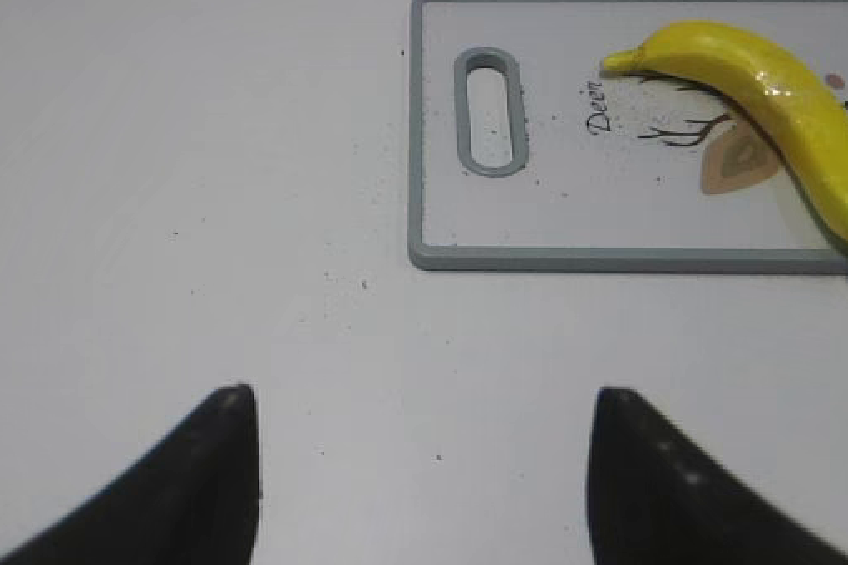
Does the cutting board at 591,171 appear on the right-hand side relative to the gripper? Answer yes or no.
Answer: yes
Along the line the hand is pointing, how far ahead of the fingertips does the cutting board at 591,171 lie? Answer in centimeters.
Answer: 33.6 centimeters
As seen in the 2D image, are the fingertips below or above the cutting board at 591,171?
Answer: below
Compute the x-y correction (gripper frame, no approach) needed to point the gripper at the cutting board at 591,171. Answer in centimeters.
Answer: 9.7 centimeters right and 5.5 centimeters down
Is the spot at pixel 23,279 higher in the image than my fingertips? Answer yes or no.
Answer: yes
